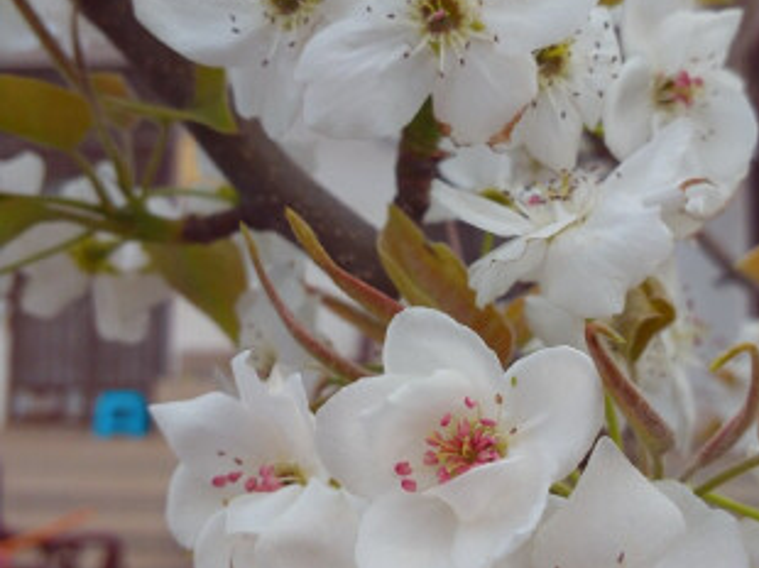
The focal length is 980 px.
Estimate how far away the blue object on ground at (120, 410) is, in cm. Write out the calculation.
Edge pixels: (91, 416), (150, 416)
Real size ≈ 29.9 cm
Size in pixels = 150 - 91 = 59 px
Depth = focal length * real size / size in pixels = 980 * 29.9 / 59 = 496.6 cm
